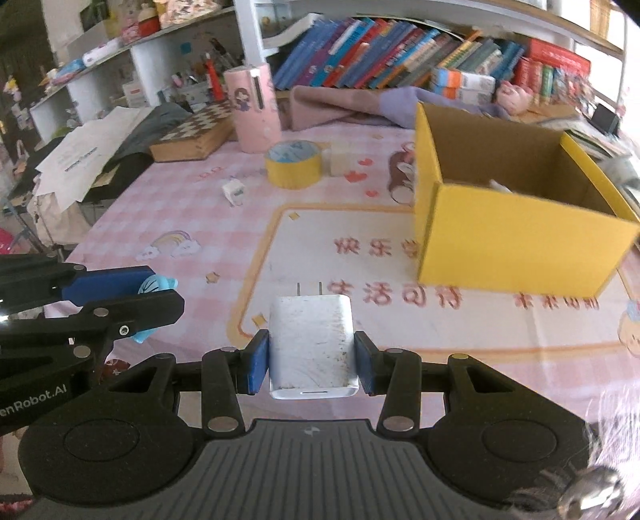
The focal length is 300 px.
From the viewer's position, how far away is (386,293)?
0.28 meters

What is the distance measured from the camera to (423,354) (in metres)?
0.24

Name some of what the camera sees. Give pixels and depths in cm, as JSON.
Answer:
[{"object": "scuffed white charger", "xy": [312, 344], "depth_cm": 13.0}, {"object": "yellow cardboard box", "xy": [516, 240], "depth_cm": 21.4}]

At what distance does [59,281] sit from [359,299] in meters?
0.25

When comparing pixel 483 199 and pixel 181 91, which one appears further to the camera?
pixel 181 91

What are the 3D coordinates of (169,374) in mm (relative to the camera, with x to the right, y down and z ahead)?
(-41, 31, 76)

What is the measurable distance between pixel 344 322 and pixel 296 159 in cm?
34.9

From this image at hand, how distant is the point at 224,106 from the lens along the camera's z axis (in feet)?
2.12

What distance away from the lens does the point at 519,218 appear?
0.647ft

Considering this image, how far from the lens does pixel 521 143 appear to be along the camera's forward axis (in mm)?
321

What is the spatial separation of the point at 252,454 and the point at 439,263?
0.824 ft

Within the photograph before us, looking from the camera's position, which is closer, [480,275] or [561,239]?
[561,239]

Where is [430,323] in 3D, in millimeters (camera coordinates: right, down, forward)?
(110, 51, 257)

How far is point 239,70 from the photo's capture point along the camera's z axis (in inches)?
16.22

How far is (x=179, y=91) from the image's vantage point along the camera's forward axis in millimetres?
773

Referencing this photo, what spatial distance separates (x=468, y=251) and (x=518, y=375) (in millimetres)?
124

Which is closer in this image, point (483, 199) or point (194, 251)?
point (483, 199)

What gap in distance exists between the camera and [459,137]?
1.147 feet
